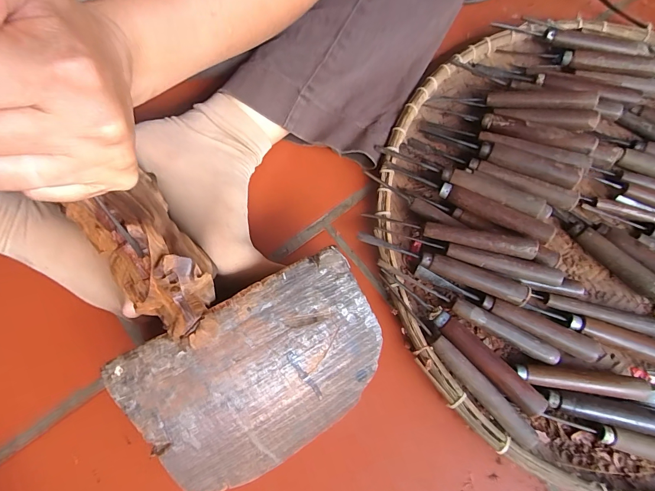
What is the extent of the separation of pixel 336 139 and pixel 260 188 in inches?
4.08

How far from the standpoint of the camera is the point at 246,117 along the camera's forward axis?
14.04 inches

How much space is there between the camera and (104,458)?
29.9 cm

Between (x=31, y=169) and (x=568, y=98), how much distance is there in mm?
463

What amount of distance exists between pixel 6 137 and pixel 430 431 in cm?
34.5

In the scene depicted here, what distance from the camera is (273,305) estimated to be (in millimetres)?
272

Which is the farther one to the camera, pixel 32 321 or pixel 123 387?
pixel 32 321

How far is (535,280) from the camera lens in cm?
32.0

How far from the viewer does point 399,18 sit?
35.6 cm

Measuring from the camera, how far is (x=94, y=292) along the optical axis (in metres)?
0.30

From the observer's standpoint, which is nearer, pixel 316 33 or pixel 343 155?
pixel 316 33

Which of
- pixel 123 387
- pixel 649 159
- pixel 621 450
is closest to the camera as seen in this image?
pixel 123 387

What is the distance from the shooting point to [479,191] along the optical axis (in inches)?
13.62

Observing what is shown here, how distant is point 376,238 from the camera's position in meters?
0.34

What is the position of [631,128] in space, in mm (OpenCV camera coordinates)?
(372, -142, 409)

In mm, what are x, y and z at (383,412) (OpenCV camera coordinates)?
(53, 157, 308)

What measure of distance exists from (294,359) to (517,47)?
48.7 centimetres

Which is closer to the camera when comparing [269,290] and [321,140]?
[269,290]

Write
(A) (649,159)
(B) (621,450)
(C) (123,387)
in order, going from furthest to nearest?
(A) (649,159)
(B) (621,450)
(C) (123,387)

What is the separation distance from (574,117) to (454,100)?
13.1 centimetres

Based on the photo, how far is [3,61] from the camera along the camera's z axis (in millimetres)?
121

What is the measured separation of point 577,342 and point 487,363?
0.312ft

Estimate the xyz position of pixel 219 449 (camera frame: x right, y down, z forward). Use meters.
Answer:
(-0.086, 0.164, 0.267)
